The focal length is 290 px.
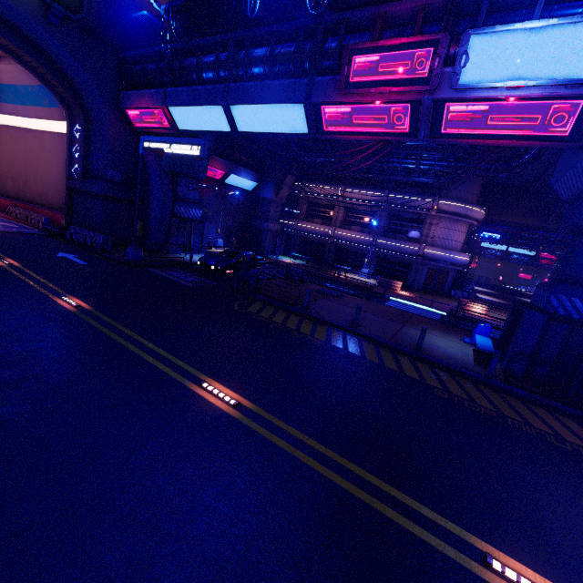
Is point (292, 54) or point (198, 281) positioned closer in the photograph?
point (292, 54)

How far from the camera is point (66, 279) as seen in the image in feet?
42.4

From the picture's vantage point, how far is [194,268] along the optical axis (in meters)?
20.4

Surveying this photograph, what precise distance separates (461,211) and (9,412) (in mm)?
32385

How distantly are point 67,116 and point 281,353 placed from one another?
81.6ft

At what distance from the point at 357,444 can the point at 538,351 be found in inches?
374

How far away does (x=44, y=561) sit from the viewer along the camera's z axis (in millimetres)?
3375

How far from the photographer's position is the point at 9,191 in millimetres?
27141

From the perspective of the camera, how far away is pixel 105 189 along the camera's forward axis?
65.6 feet

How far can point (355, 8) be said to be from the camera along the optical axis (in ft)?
36.9

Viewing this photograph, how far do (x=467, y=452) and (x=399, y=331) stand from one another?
8.20m

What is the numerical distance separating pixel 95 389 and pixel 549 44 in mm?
15117

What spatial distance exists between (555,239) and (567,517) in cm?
3884

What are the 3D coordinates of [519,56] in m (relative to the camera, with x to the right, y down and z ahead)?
(6.90, -7.09, 8.81)

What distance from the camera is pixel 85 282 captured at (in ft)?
42.5

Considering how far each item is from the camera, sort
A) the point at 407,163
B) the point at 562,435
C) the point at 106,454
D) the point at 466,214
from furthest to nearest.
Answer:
the point at 466,214 > the point at 407,163 > the point at 562,435 > the point at 106,454

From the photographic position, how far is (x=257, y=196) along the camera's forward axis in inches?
1357

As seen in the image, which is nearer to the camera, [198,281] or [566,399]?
[566,399]

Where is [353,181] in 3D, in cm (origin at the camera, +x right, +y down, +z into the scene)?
(708, -1246, 3309)

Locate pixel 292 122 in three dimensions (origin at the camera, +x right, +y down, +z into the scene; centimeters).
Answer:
(7, -815, 1405)

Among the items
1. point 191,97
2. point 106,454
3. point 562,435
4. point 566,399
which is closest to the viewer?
point 106,454

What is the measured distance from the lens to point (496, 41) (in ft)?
29.5

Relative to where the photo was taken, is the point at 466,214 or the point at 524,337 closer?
the point at 524,337
